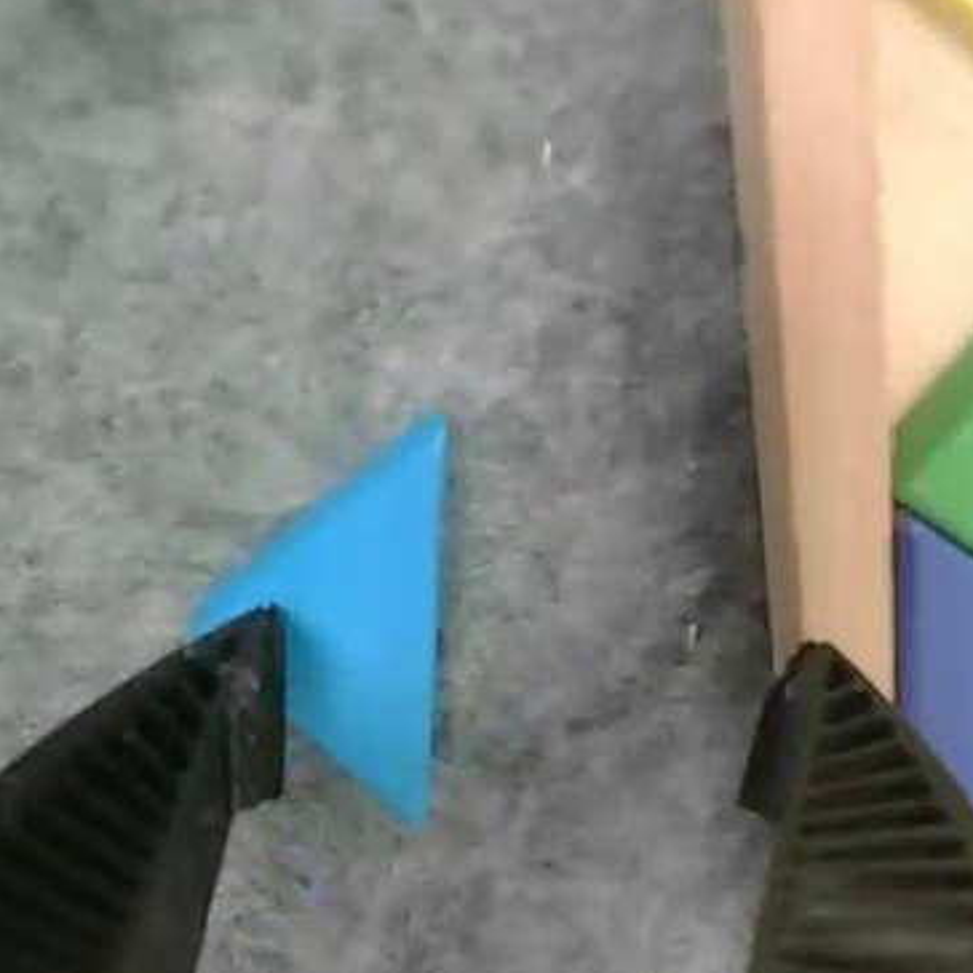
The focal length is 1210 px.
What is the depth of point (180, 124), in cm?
10.8
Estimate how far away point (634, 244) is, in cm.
11.6
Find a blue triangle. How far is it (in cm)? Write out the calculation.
Location: (351, 565)
Endpoints: (199, 609), (439, 620)
Size in the image = sqrt((439 - 199)^2 + (620 - 609)^2) = 240 px
Actual size ≈ 2.5 cm
Distance from the camera = focal length * actual size / size in the image = 1210 * 2.5 / 240 = 12.6 cm
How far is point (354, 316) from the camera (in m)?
0.12
